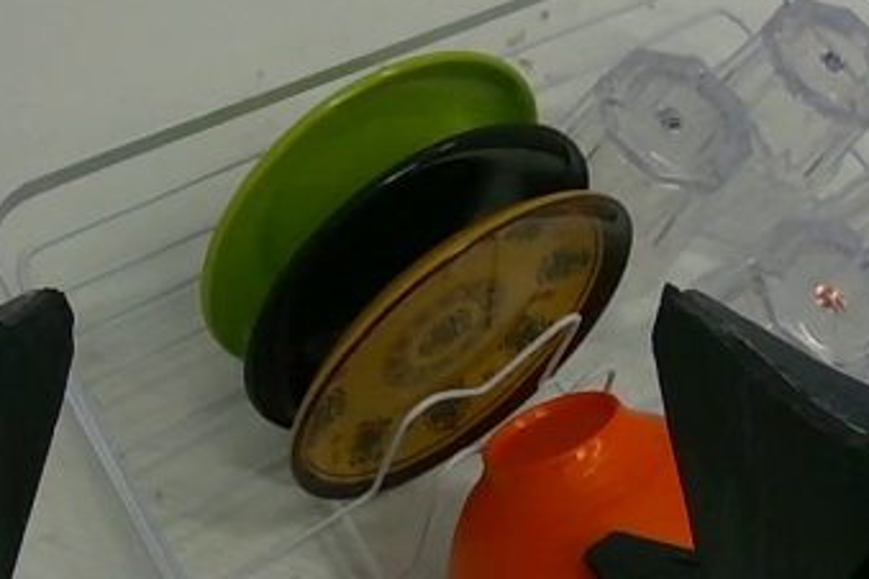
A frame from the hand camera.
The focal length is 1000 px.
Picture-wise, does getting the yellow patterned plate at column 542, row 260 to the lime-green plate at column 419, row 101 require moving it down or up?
Up
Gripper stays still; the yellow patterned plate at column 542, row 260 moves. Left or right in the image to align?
Left
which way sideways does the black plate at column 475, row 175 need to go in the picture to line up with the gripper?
Left
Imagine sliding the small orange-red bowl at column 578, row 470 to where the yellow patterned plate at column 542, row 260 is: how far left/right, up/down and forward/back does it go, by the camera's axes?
0.4 cm left, 5.9 cm up, 5.5 cm forward
